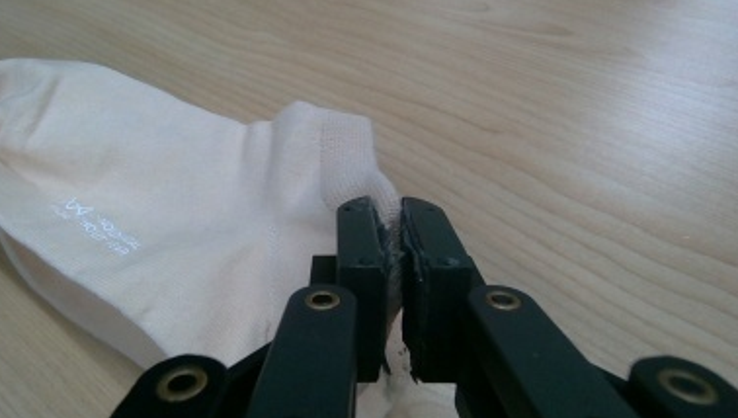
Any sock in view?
Yes
